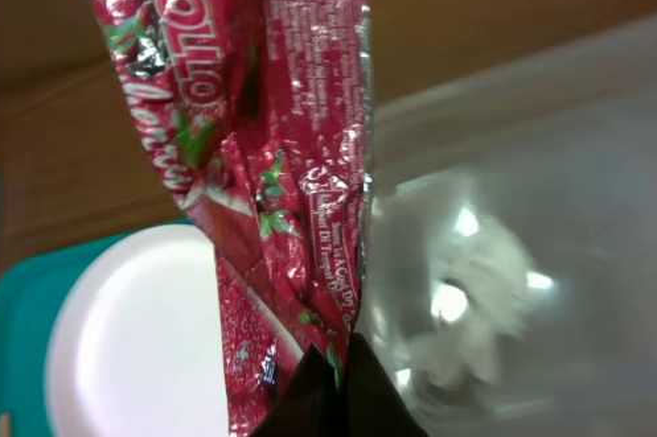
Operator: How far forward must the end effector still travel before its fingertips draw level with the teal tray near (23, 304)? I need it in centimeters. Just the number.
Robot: 21.7
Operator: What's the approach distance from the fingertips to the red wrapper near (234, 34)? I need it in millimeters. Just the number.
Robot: 13
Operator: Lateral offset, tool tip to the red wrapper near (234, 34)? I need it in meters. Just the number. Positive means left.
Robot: 0.019
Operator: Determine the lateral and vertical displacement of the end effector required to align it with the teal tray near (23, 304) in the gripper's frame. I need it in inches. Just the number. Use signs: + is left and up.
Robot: 10.6, -6.3
